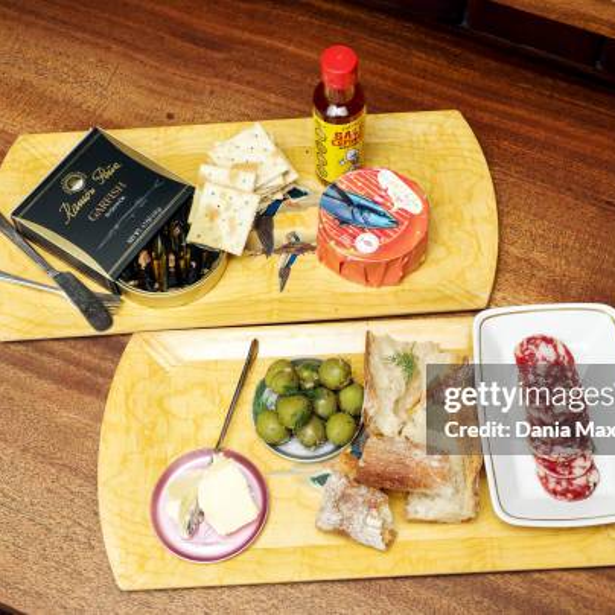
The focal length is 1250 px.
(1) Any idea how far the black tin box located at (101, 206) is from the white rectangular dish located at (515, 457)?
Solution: 362mm
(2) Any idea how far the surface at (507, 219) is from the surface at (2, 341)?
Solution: 412mm
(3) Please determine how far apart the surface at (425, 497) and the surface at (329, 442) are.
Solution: 80mm
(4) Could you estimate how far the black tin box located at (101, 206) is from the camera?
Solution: 944mm
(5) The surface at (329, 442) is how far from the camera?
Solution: 904mm
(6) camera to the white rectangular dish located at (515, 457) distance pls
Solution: 898mm
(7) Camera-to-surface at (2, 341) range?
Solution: 962mm
